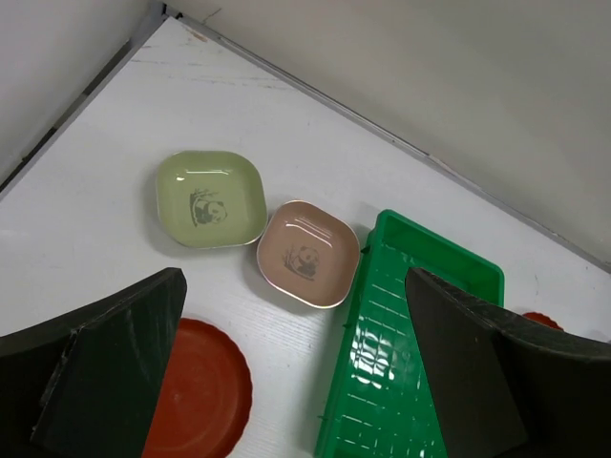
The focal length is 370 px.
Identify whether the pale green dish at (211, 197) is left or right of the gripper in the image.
Left.
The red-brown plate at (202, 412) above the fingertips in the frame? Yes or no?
No.
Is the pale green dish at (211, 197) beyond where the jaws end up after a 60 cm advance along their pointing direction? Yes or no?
No.
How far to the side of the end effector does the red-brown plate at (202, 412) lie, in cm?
Left 12 cm.
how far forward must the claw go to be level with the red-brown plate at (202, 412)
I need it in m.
0.03 m.
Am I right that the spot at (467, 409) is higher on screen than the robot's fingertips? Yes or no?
No.
